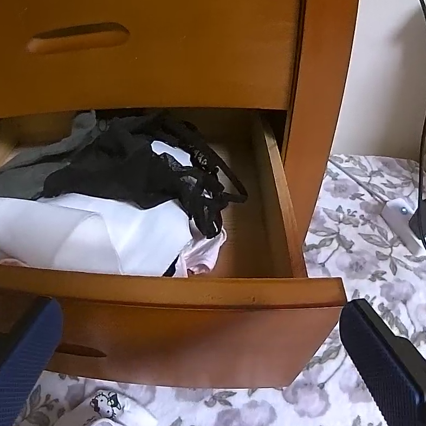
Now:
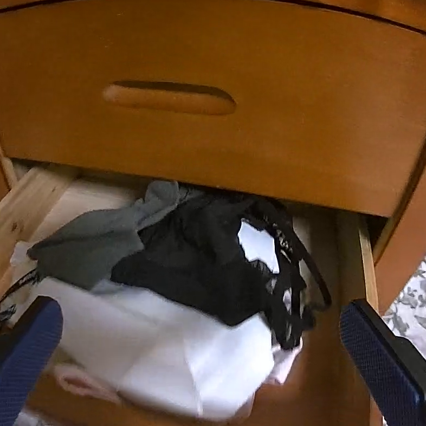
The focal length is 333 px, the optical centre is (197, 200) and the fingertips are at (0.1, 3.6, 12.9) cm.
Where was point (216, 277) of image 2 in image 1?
[131, 173]
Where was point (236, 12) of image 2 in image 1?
out of view
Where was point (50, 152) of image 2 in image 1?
out of view
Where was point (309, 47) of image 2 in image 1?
out of view
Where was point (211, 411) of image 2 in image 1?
[135, 273]
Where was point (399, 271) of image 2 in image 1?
[311, 168]
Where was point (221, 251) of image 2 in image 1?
[130, 147]
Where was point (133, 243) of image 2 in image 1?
[61, 162]
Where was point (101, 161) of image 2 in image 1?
[30, 107]
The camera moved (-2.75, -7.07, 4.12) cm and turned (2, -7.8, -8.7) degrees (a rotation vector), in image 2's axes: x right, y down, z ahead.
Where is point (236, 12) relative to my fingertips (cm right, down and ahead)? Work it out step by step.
Match in image 1: out of view, so can't triangulate
Depth by eye ≈ 17.7 cm
Right of the camera ≈ 2.4 cm
Down from the camera ≈ -11.4 cm
From the fingertips = (right, down, depth) - fingertips = (2.4, -11.4, 17.7) - (0.1, 3.6, 12.9) = (2.3, -15.0, 4.8) cm
Between the fingers? no
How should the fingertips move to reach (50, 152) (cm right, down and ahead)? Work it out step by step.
Match in image 1: out of view, so can't triangulate
Depth by eye ≈ 28.8 cm
Right of the camera ≈ -13.7 cm
Down from the camera ≈ -4.5 cm
From the fingertips = (right, down, depth) - fingertips = (-13.7, -4.5, 28.8) - (0.1, 3.6, 12.9) = (-13.8, -8.1, 15.9) cm
Between the fingers? no
